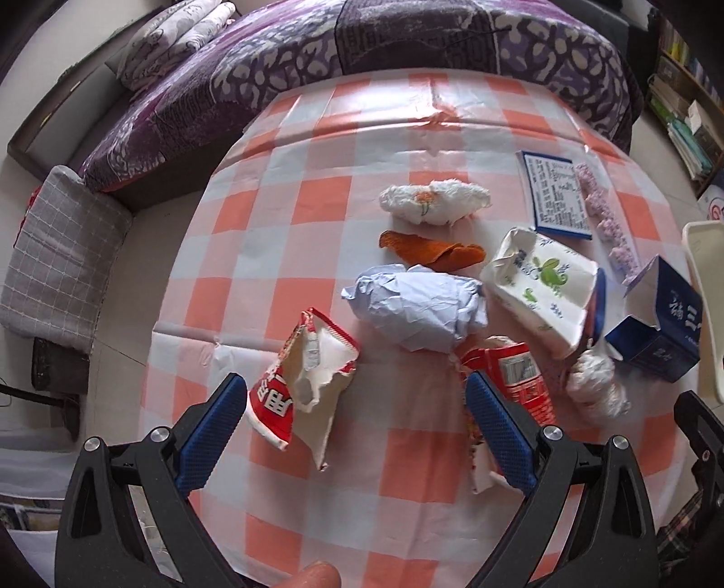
Does this frame include the table?
yes
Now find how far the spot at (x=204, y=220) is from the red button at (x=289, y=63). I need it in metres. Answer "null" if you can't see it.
null
At which pixel can you see the crumpled pale-blue paper, and how far away, in metres? Answer "null" if you can't see it.
(x=418, y=311), 0.157 metres
